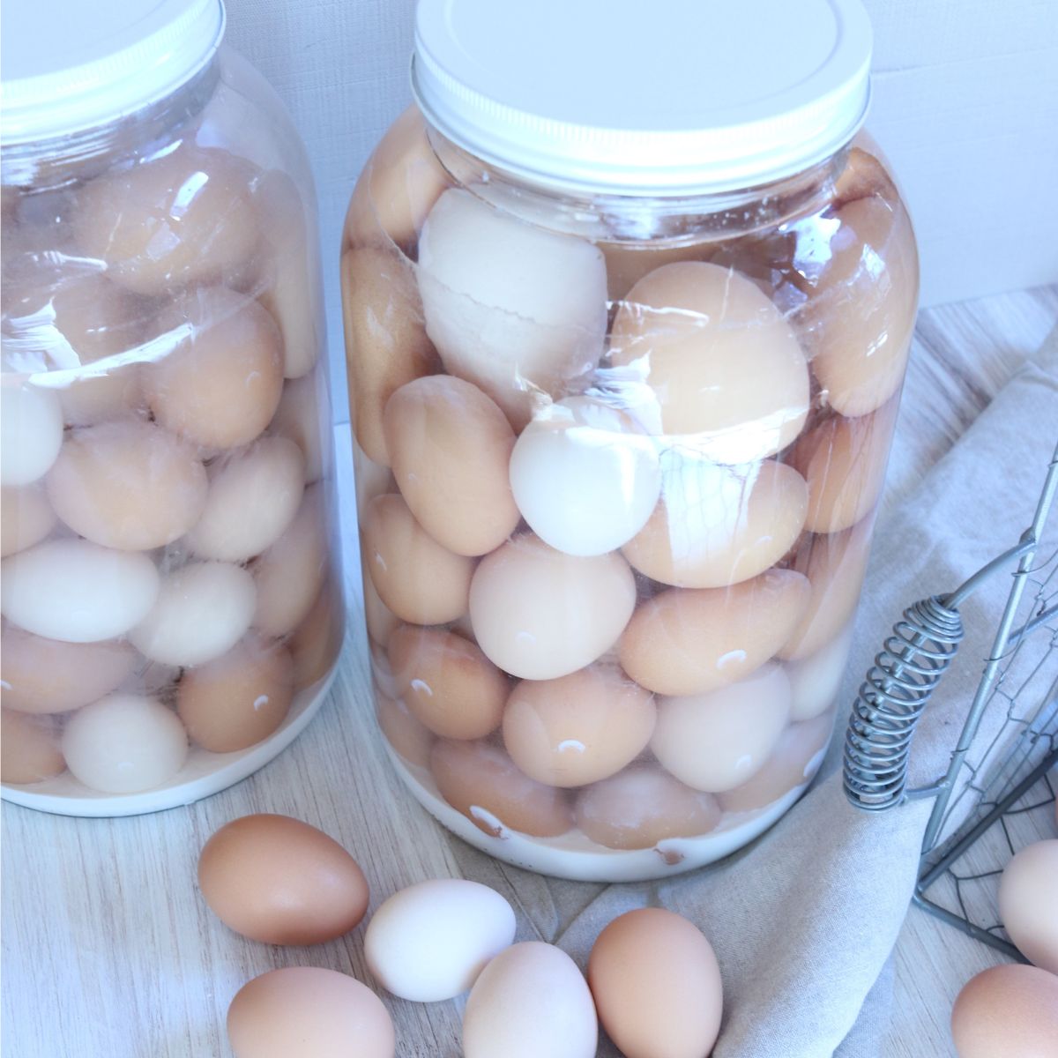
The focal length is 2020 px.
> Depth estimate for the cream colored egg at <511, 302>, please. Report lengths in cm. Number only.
52
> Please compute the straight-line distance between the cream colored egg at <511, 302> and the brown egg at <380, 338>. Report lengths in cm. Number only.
6
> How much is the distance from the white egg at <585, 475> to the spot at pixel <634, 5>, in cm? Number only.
12
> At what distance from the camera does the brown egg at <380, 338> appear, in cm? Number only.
56
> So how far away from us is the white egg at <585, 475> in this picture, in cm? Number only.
52
